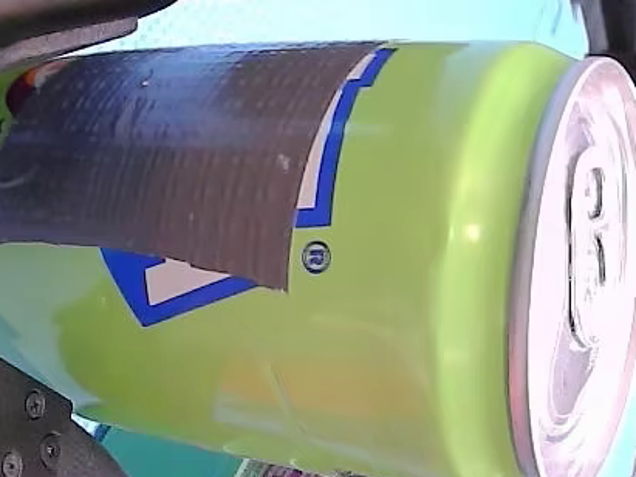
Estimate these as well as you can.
Where along the depth axis is point (318,253), counting from the camera? Report lengths in cm.
Roughly 10.9 centimetres
What's the depth to point (598,85)? Report lengths in cm.
Roughly 11.7 centimetres
i need the depth for point (118,211)
Report lengths in cm.
Roughly 12.3 centimetres
Find the real distance, not the image one, between point (596,425) and point (118,217). Report lengths in cm.
Roughly 6.5 centimetres
How far from the camera would you say point (118,217) is? Report lengths in cm.
Roughly 12.3 centimetres
